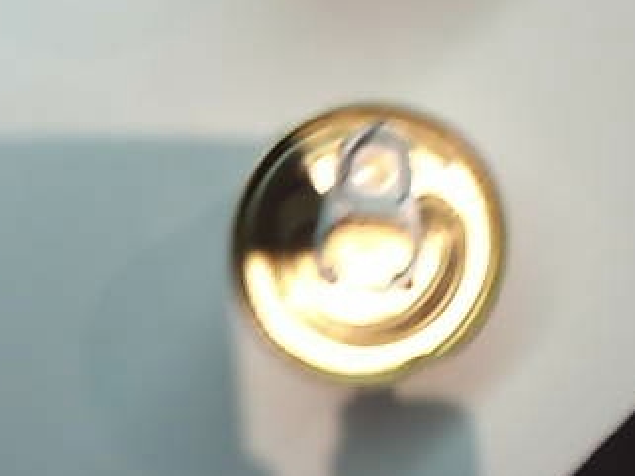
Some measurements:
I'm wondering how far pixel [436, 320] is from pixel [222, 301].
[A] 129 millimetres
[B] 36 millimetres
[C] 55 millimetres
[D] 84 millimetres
[C]
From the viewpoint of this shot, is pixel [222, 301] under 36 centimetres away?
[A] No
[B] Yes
[B]
